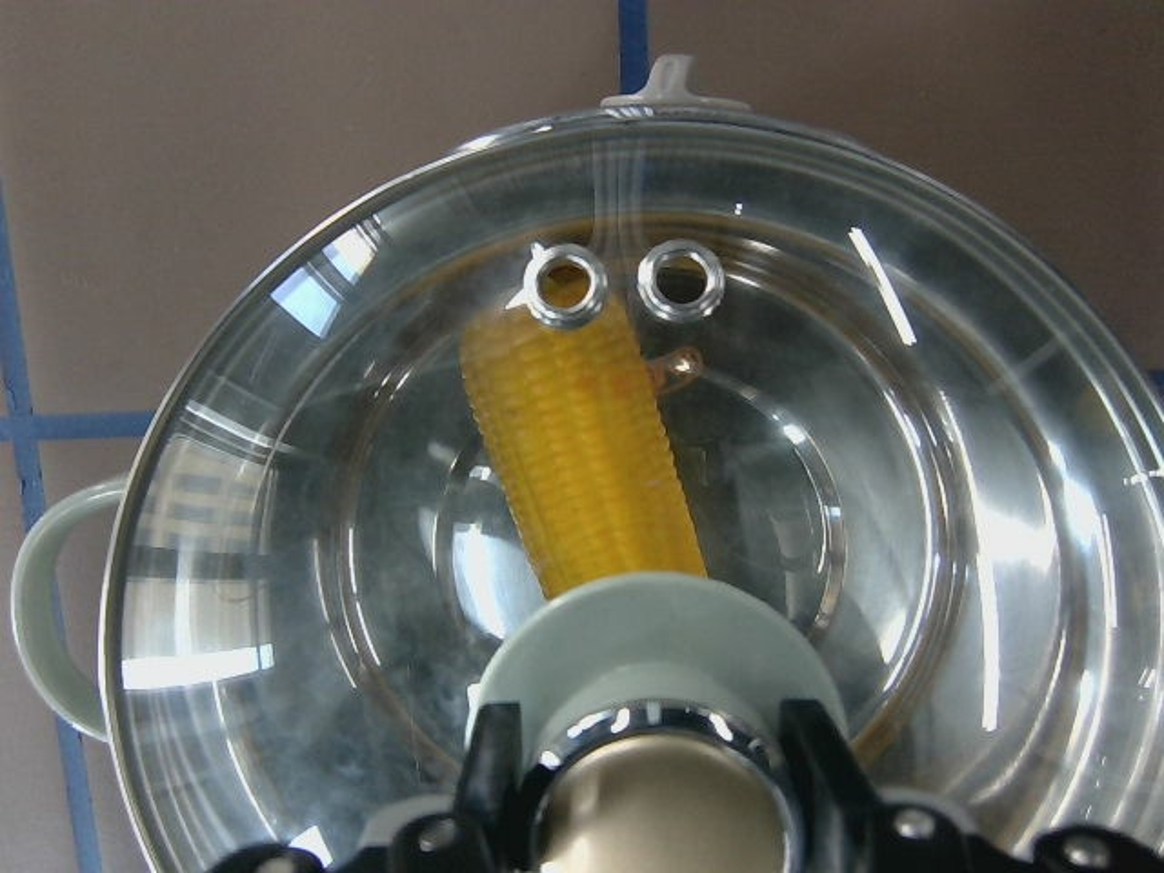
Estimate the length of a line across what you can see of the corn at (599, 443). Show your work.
Physical span ≈ 4.8 cm
Endpoints: (495, 472), (664, 425)
Span in pixels = √((664 − 495)² + (472 − 425)²) = 175 px
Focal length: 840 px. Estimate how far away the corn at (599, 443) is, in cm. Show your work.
Distance from the camera = focal length × physical span ÷ span in pixels = 840 × 4.8 ÷ 175 = 23.0 cm
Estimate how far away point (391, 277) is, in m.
0.18
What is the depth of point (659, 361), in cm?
25.2
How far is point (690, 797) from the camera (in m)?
0.12
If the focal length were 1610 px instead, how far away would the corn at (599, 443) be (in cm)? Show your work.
Distance from the camera = focal length × physical span ÷ span in pixels = 1610 × 4.8 ÷ 175 = 44.2 cm
